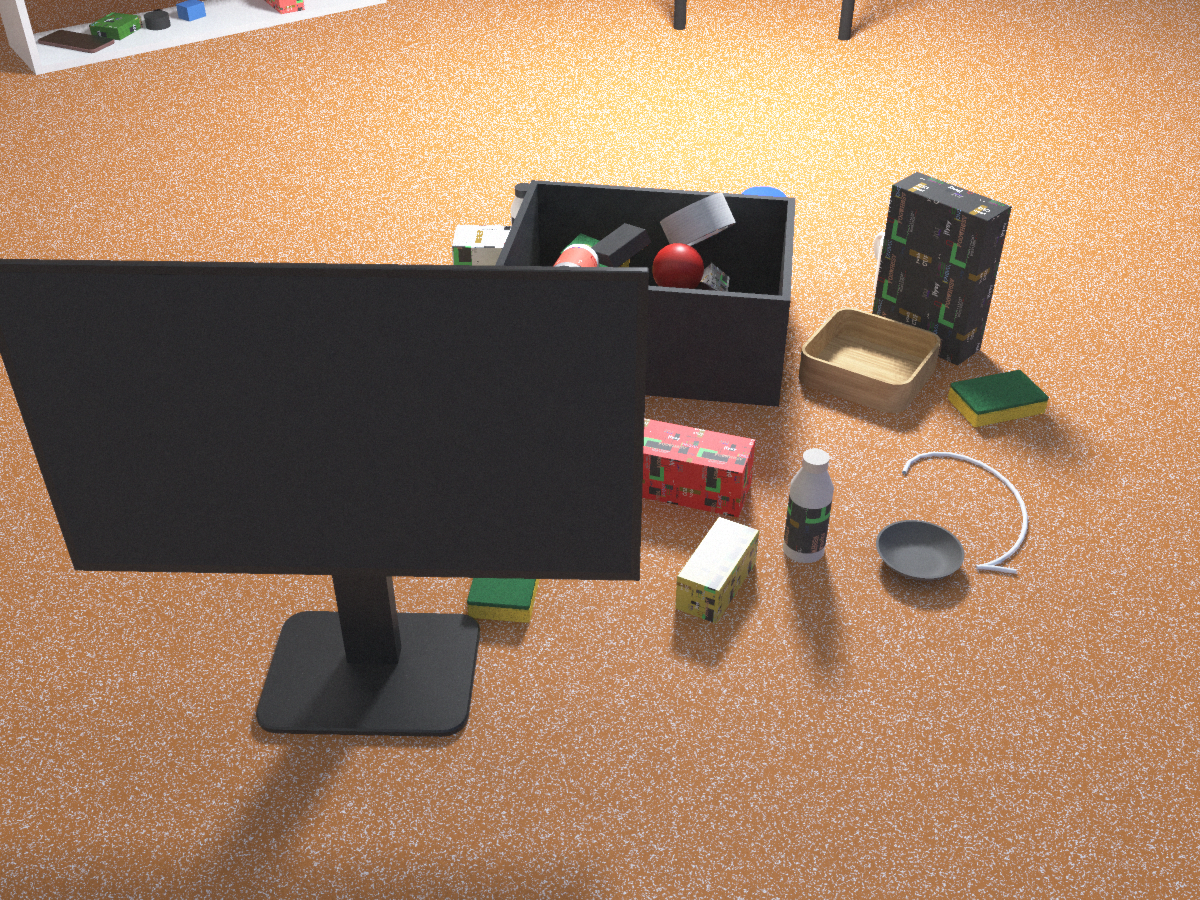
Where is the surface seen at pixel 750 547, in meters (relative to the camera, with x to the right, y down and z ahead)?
(0.173, 0.112, 1.453)

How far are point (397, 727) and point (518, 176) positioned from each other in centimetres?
130.1

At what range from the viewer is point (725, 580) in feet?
4.591

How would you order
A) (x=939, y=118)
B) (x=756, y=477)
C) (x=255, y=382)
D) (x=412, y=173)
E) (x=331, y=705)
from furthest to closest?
1. (x=939, y=118)
2. (x=412, y=173)
3. (x=756, y=477)
4. (x=331, y=705)
5. (x=255, y=382)

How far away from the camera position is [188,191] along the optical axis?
226.9cm

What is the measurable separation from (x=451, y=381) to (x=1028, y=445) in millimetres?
902

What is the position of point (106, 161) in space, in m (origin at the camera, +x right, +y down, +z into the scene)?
(-0.926, -0.541, 2.367)

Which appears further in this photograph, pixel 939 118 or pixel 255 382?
pixel 939 118

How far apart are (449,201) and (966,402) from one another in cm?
100.2

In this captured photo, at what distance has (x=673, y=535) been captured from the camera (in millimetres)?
1536

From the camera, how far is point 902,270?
1.826 m

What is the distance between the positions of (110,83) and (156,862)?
1.994 m

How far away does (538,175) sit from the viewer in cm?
232.5

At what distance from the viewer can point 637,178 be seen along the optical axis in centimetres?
231.6

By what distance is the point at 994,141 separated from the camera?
8.034 feet

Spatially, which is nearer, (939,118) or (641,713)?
(641,713)

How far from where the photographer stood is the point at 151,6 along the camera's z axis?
305.8cm
